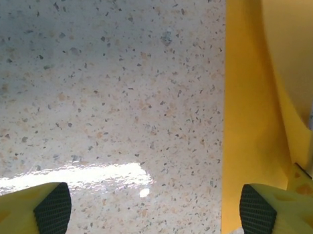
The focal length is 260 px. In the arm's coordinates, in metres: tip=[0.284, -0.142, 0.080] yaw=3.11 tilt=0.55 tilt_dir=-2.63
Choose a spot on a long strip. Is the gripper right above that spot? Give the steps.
Long strip: at (251, 107)
Where the gripper would land: (100, 136)
Error right in the image ≈ 0.121 m
Error up in the image ≈ 0.006 m
Image right, in the arm's axes = (cos(yaw), sin(yaw)) = (cos(3.11), sin(3.11)) = (-1.000, 0.032)
Image up, in the arm's axes = (-sin(yaw), cos(yaw)) = (-0.032, -1.000)
Move = error right × image right + error up × image up = 0.121 × (-1.000, 0.032) + 0.006 × (-0.032, -1.000) = (-0.121, -0.002) m
New position = tip + move = (0.284, -0.142) + (-0.121, -0.002) = (0.163, -0.144) m
Distance to move = √((-0.121)² + (-0.002)²) = 0.121 m
Lined up (within 0.02 m)? 0.121 ≥ 0.02, so no
